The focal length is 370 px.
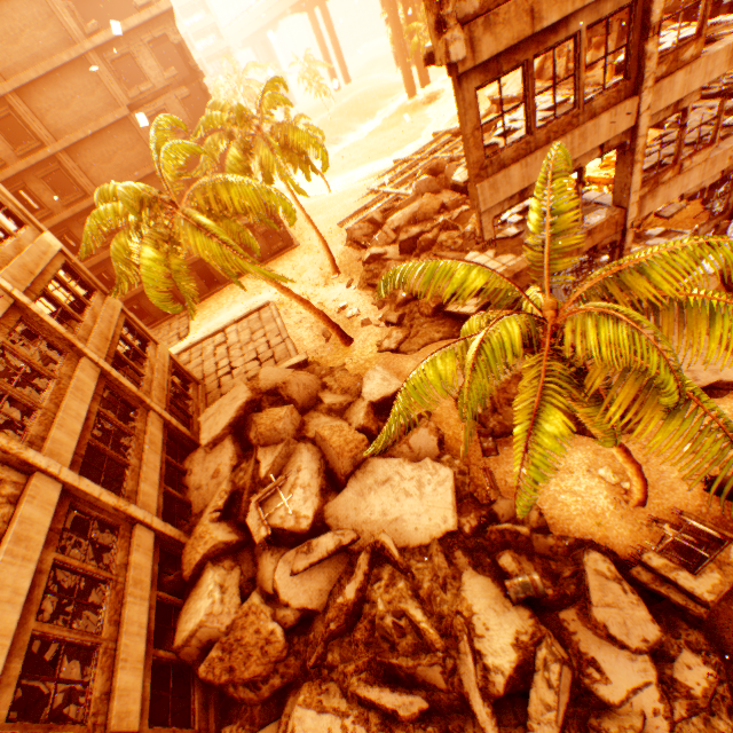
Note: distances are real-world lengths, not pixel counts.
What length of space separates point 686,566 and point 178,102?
32.6 m

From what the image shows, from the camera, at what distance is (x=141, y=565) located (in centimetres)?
961

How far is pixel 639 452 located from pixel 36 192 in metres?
34.3

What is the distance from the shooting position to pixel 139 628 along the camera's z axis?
28.1 ft

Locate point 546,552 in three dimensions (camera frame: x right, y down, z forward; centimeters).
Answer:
(481, 496, 977)

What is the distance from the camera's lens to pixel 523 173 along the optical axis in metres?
9.30

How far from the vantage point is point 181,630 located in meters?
9.46

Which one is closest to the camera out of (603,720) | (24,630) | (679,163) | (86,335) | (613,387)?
(613,387)

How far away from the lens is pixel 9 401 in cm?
1102

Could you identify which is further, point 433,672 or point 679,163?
point 679,163

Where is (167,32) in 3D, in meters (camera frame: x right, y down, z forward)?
(-11.66, -19.59, 21.50)

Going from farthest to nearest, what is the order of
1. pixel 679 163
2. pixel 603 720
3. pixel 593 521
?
pixel 679 163 → pixel 593 521 → pixel 603 720

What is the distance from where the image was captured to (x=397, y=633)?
859cm

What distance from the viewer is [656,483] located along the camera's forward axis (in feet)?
32.0

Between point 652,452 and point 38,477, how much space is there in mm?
15454

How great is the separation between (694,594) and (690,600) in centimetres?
20

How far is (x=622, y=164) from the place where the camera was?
10578mm

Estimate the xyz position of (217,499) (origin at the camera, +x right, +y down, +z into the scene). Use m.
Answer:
(-4.81, 4.30, 11.80)

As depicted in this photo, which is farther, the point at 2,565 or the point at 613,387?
the point at 2,565

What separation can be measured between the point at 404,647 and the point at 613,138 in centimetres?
1387

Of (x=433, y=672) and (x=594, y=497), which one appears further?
(x=594, y=497)

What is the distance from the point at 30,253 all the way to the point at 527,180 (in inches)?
622

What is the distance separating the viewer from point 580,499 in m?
10.3
